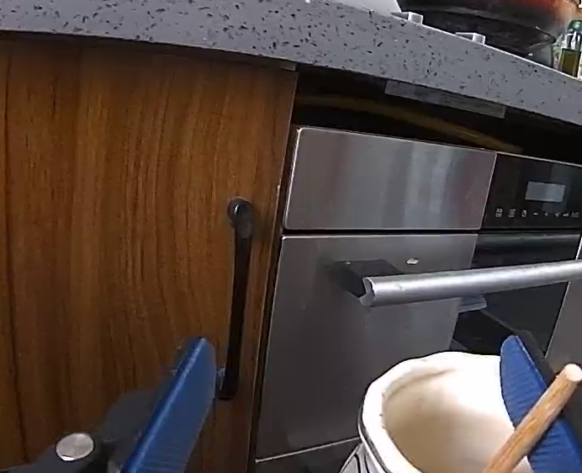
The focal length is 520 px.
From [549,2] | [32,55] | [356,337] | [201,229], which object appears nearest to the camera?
[32,55]

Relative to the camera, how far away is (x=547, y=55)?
767 mm

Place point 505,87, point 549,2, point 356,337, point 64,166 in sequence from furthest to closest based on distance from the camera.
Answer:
1. point 549,2
2. point 356,337
3. point 505,87
4. point 64,166

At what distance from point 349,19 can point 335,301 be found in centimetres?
21.4

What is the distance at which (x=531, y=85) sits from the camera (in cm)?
39.0

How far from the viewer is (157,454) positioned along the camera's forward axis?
0.285 ft

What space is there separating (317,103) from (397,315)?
0.194 meters

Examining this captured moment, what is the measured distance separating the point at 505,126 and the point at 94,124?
0.499 metres

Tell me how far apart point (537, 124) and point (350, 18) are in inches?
16.49

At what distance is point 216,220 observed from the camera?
34.0 cm

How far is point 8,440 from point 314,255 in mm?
273

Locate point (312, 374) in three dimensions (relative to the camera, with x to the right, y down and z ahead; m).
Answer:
(0.016, 0.115, 0.422)

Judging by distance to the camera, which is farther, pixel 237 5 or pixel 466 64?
pixel 466 64

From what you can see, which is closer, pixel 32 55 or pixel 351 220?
pixel 32 55

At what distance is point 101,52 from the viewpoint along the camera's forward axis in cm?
27.2

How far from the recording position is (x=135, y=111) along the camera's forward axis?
0.963 ft

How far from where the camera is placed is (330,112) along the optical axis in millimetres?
395

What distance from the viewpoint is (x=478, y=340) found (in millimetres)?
514

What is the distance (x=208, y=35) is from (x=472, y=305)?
1.187 ft

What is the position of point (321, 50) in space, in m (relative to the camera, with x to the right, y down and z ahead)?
(0.017, -0.113, 0.301)

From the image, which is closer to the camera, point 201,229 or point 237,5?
point 237,5

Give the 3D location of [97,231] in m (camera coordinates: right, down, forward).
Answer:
(-0.121, -0.002, 0.307)

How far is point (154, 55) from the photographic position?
0.941 feet
